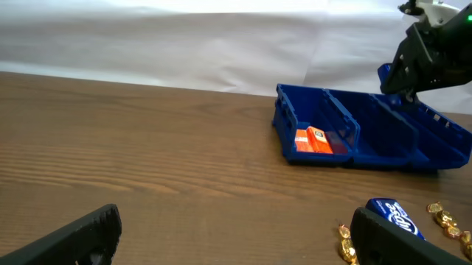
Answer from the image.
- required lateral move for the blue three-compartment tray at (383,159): right
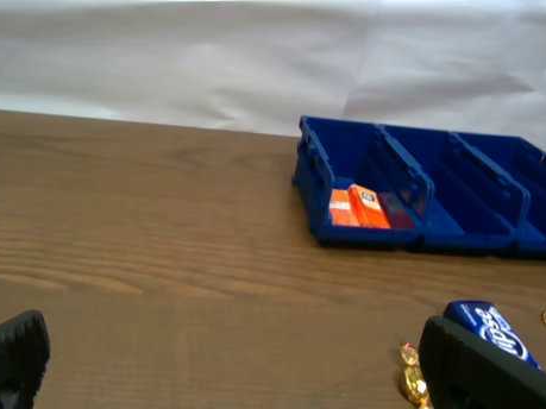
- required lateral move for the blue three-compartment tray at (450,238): right
